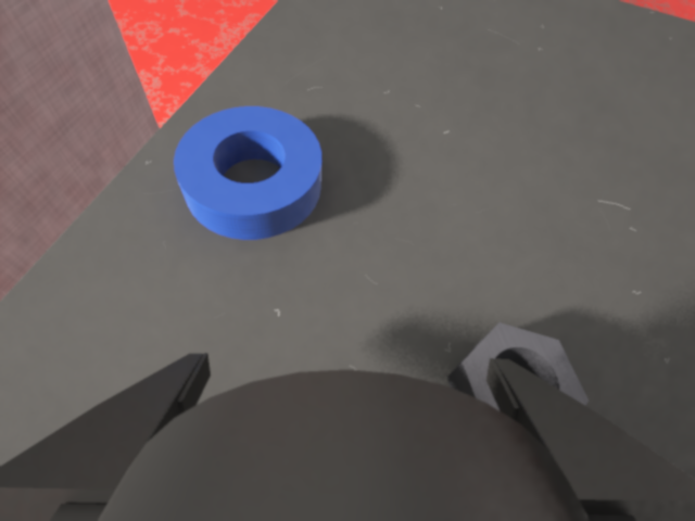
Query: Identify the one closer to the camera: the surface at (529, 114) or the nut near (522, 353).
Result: The nut near (522, 353) is nearer the lens.
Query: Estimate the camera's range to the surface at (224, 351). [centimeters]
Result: Maybe 16.6 centimeters.
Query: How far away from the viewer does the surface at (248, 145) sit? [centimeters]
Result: Somewhere near 20.8 centimeters.
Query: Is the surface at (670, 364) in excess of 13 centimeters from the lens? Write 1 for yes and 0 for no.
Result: 1
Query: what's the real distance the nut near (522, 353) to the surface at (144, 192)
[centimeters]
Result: My estimate is 17.9 centimeters.
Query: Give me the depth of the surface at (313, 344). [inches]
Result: 6.7 inches or so.
